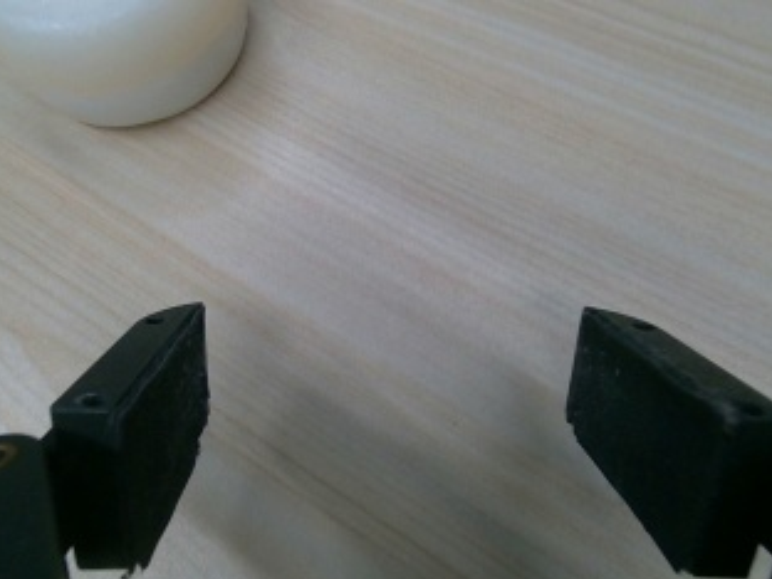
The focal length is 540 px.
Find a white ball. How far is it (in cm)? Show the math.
Location: (120, 60)
Endpoints: (6, 63), (233, 63)
Size in the image = 233 - 6 = 227 px
Actual size ≈ 5.3 cm
Distance = focal length × actual size / size in the image = 540 × 5.3 / 227 = 12.6 cm
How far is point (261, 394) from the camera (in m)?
0.12
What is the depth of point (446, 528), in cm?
10.8
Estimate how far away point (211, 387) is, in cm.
12.1
